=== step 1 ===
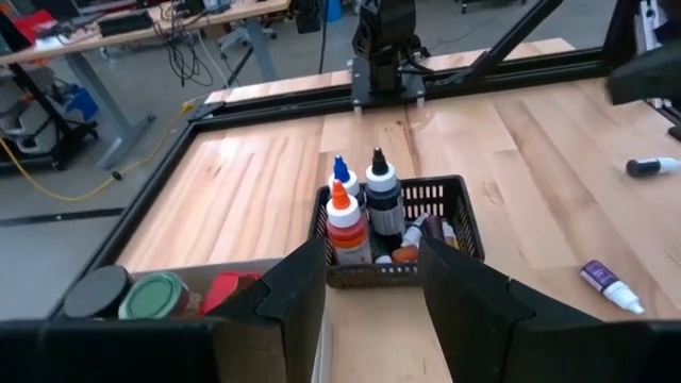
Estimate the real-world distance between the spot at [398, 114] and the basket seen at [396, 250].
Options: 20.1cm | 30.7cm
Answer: 30.7cm
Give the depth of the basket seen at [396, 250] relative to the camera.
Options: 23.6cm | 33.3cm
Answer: 33.3cm
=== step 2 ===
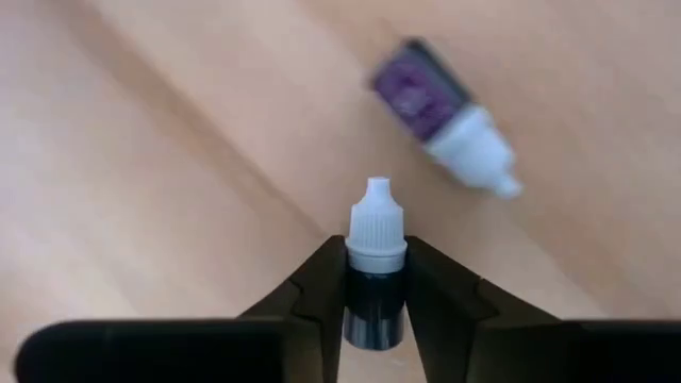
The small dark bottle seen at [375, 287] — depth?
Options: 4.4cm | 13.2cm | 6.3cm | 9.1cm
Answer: 9.1cm
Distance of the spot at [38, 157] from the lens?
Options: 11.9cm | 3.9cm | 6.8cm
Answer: 11.9cm
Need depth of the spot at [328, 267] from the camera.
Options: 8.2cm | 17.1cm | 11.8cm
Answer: 8.2cm
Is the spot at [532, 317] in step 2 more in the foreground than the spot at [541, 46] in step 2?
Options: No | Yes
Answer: Yes
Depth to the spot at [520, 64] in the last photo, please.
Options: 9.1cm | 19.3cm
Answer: 9.1cm
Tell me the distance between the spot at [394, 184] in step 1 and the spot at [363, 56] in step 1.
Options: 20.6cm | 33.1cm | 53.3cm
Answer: 33.1cm
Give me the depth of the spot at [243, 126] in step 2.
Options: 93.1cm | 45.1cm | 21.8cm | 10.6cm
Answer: 10.6cm
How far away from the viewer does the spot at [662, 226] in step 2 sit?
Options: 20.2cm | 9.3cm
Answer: 9.3cm
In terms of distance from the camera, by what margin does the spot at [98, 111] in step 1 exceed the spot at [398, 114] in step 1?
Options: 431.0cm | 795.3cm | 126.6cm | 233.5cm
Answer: 233.5cm
